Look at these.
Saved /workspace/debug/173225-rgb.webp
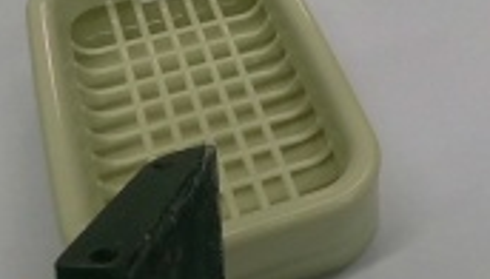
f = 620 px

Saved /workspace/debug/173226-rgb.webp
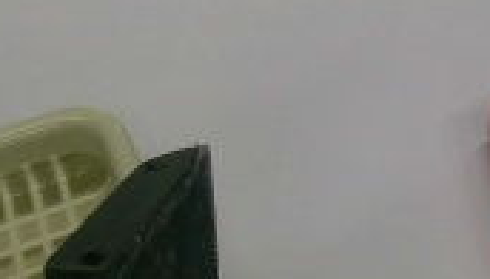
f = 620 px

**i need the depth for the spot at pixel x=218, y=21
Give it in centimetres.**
28.5 centimetres

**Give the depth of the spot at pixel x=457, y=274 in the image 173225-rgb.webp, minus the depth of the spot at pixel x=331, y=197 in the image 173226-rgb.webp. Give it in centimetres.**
-4.7 centimetres

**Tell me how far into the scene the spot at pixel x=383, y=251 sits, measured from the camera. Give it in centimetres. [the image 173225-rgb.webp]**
18.0 centimetres

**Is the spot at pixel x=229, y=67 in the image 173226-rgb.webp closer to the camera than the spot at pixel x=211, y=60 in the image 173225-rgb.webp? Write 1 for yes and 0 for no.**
0

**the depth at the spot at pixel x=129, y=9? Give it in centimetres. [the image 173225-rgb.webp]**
23.1 centimetres

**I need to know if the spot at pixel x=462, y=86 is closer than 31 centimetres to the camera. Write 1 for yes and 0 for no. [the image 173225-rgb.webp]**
1

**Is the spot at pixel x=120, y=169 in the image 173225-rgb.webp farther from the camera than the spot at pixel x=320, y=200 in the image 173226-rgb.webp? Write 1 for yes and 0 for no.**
0

